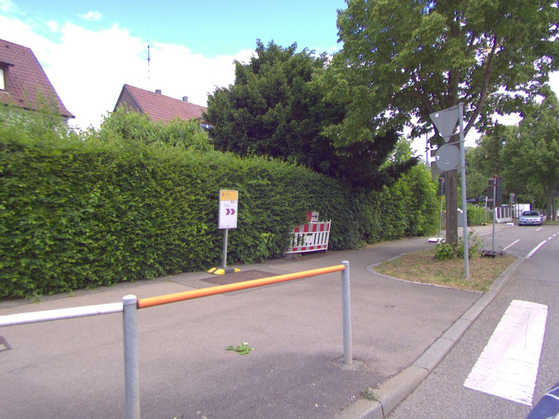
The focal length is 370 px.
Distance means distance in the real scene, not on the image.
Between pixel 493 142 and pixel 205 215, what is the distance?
7584cm

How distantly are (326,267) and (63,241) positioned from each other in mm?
5730

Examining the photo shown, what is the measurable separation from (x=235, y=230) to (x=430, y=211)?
14.4 m

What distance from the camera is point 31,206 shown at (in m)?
5.64

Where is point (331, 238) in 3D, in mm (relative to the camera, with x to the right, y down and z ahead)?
(1730, 942, 12600)

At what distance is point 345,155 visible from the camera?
1285cm

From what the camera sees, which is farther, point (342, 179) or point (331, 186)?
point (342, 179)

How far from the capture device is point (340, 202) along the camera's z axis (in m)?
13.0

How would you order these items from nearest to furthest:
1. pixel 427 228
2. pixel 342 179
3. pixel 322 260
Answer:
pixel 322 260, pixel 342 179, pixel 427 228

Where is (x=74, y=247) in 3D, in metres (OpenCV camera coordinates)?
(-3.48, 0.63, 6.12)

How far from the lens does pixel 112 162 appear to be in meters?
6.51

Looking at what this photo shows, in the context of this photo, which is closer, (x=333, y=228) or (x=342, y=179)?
(x=333, y=228)

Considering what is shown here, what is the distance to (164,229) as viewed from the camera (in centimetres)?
735

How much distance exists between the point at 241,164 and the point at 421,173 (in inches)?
475

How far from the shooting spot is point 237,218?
846 centimetres

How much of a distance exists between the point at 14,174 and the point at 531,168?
148ft

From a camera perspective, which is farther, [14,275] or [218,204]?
[218,204]

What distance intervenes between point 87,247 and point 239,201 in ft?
12.4

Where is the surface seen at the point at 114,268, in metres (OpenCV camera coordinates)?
(-3.06, 1.05, 6.75)

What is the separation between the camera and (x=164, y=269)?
7.71 m

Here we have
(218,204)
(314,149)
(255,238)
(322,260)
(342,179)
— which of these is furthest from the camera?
(342,179)

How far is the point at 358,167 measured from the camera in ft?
43.1

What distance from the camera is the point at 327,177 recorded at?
1266 cm
